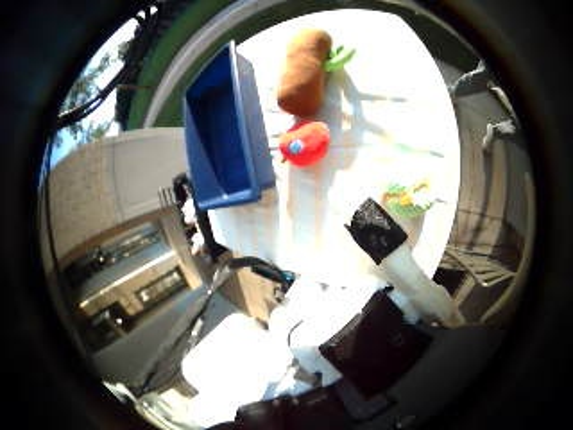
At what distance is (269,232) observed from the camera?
36.8cm

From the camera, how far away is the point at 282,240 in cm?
35.5

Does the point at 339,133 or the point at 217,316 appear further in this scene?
the point at 217,316

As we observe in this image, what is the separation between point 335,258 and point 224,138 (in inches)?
17.28

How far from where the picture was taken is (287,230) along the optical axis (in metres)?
0.335

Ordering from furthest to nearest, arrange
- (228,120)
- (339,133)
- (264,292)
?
1. (264,292)
2. (228,120)
3. (339,133)

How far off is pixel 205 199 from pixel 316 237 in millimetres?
319

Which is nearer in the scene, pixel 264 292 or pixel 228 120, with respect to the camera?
pixel 228 120

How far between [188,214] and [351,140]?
0.952m

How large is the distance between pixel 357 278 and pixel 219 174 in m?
0.479

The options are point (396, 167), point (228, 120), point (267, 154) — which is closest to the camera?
point (396, 167)

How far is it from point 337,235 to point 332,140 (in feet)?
0.620

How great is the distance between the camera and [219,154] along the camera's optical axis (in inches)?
14.82

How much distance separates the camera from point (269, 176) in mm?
277

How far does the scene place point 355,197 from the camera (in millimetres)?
235

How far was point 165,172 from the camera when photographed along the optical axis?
41.33 inches

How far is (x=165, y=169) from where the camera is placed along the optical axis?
3.426 feet

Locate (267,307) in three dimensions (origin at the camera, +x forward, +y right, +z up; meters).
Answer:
(2.118, -0.331, -1.721)

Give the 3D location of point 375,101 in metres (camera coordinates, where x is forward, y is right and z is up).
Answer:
(0.164, 0.154, 0.191)

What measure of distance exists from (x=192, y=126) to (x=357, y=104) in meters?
0.430

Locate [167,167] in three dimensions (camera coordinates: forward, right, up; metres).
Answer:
(1.059, -1.206, 0.448)

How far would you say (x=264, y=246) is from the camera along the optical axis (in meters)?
0.396
